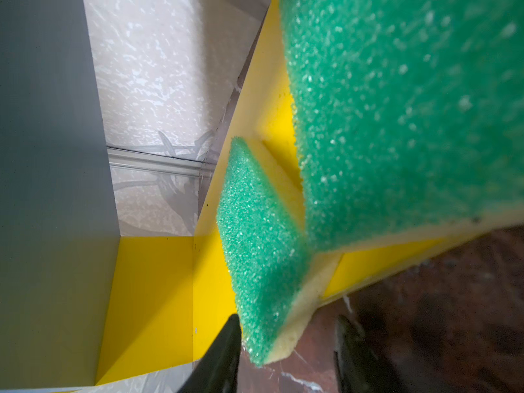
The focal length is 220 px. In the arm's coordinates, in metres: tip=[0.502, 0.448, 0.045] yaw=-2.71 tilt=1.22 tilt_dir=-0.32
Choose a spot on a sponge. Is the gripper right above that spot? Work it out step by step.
Sponge: at (250, 203)
Where the gripper would land: (282, 324)
Error right in the picture: about -0.020 m
Error up in the picture: about 0.052 m
Picture right, in the arm's axes = (cos(yaw), sin(yaw)) = (cos(-2.71), sin(-2.71)) = (-0.908, -0.418)
Picture up, in the arm's axes = (-sin(yaw), cos(yaw)) = (0.418, -0.908)
Move = error right * picture right + error up * picture up = -0.020 * (-0.908, -0.418) + 0.052 * (0.418, -0.908) = (0.040, -0.039) m
New position = tip + move = (0.502, 0.448) + (0.040, -0.039) = (0.542, 0.409) m
Distance to move = sqrt(0.040^2 + (-0.039)^2) = 0.056 m
Lined up (within 0.02 m)? 0.056 >= 0.02, so no
